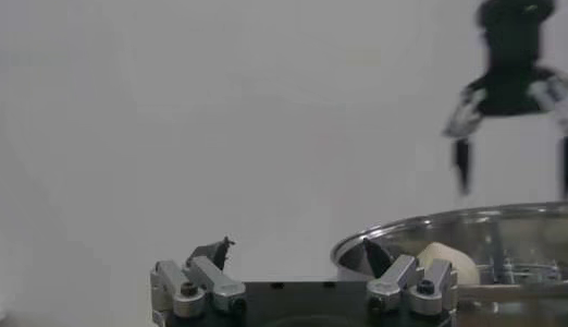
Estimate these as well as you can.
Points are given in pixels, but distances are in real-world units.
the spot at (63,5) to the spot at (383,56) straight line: 60.9 centimetres
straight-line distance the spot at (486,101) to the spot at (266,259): 47.4 centimetres
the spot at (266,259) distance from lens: 68.9 centimetres
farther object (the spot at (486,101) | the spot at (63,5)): The spot at (63,5)
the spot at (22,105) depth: 64.5 centimetres
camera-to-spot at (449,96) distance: 71.4 centimetres
